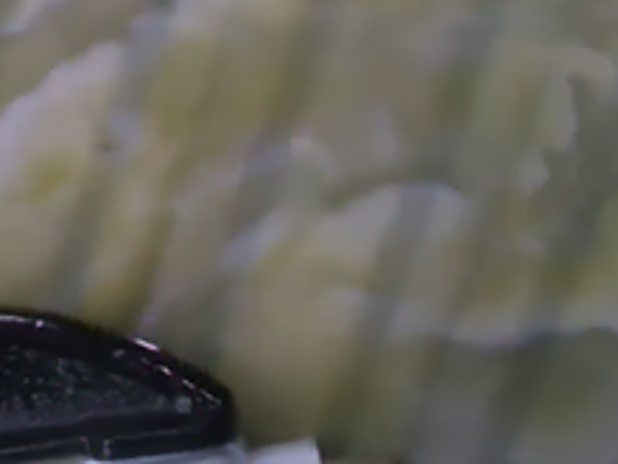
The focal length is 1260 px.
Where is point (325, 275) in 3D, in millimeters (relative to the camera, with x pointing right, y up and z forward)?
(4, -11, 326)

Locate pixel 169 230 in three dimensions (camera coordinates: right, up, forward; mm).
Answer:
(-36, 0, 324)

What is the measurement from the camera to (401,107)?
32.2 centimetres

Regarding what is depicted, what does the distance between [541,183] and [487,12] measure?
45 millimetres

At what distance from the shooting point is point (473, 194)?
325 mm

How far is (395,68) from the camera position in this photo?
0.321 meters

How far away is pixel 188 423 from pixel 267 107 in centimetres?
8.2

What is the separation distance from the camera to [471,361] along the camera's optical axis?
329 mm

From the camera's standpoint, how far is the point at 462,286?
1.073 ft

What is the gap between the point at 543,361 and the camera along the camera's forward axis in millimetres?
329

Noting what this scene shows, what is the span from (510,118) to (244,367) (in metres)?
0.093

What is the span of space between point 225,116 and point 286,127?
0.052 feet

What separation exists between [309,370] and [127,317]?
0.049m

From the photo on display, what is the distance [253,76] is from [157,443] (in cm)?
9.5

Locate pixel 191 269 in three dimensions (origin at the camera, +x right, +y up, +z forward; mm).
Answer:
(-30, -10, 325)

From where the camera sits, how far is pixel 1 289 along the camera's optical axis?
1.065 feet

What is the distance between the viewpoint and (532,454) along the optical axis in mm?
332

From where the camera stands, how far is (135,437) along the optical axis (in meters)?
0.310
